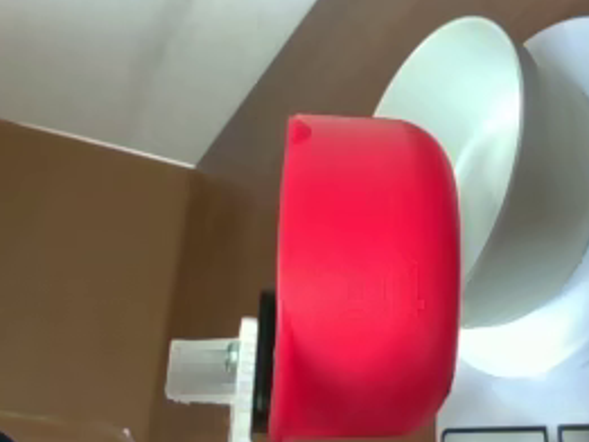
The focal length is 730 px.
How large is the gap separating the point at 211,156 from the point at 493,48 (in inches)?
31.56

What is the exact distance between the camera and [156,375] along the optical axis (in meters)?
1.015

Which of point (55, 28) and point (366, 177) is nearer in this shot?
point (366, 177)

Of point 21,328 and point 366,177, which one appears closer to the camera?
point 366,177

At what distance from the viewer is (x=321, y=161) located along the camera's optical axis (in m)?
0.113

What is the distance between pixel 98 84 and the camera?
954mm

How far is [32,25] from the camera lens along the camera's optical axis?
854 mm

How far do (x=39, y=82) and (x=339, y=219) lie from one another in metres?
0.940

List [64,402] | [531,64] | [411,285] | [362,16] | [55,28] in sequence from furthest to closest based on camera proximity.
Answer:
[64,402], [55,28], [362,16], [531,64], [411,285]

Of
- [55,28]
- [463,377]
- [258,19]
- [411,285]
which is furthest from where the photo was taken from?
[55,28]

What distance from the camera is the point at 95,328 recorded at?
1.005 m

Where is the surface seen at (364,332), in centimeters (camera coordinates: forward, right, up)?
(10.4, 1.0, -1.6)

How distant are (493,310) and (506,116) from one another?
0.303 ft

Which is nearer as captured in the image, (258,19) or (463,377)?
(463,377)

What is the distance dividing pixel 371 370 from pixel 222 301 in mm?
706

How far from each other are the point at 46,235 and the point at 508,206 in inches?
35.56

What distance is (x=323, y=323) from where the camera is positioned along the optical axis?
104 millimetres

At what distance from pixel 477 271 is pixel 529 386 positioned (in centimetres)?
8.0

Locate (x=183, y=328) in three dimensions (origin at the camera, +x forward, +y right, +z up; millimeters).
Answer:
(943, -143, -139)

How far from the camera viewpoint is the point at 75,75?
0.937m

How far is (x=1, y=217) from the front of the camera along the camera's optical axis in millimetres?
1010

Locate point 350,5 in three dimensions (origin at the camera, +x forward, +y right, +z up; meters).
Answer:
(0.651, 0.050, 0.190)

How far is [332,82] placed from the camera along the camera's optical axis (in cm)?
64.7
